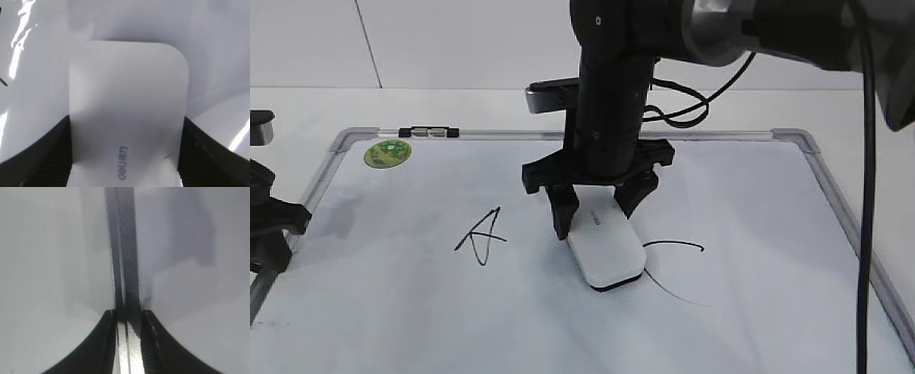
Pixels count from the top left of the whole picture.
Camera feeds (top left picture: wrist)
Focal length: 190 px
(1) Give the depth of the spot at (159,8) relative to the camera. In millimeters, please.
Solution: ~106 millimeters
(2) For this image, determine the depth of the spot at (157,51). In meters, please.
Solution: ~0.094 meters
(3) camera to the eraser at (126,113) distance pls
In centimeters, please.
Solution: ~10.3 centimeters
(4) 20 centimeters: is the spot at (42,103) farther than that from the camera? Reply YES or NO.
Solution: NO
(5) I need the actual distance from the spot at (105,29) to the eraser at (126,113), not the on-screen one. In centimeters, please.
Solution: ~5.1 centimeters
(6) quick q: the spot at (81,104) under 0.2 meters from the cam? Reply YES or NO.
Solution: YES
